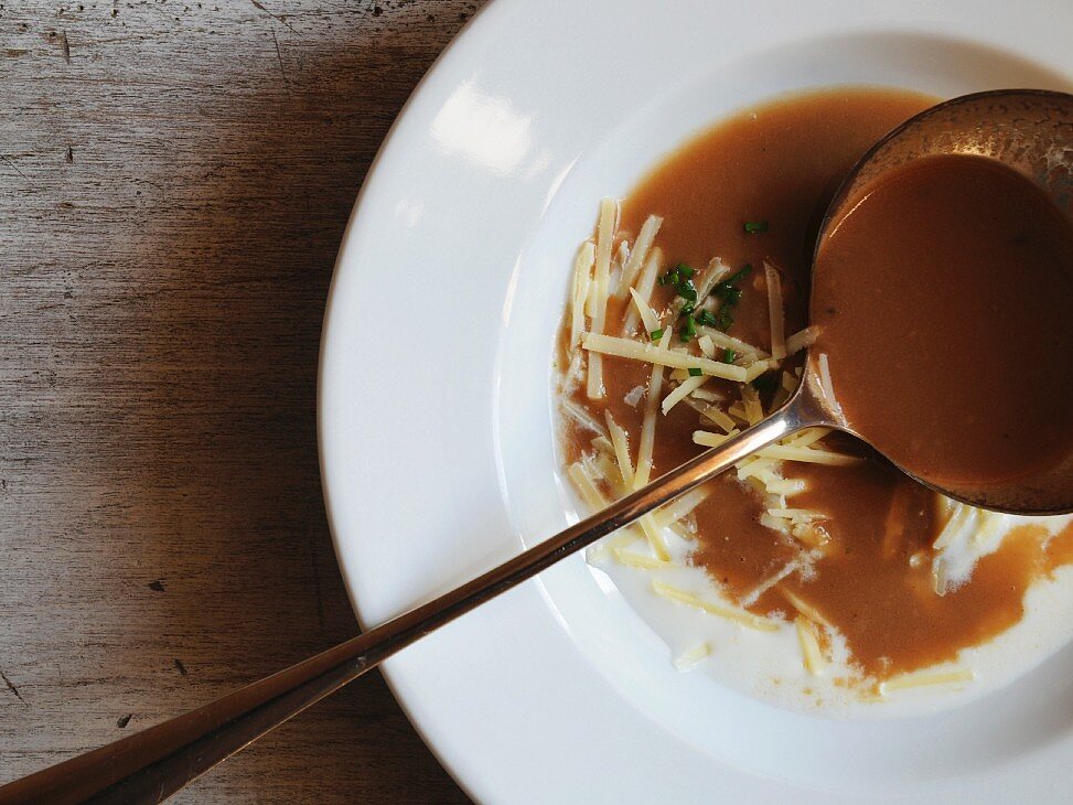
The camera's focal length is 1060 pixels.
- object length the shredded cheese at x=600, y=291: 0.042m
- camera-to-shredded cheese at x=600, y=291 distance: 0.223m
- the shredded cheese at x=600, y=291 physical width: 0.003m
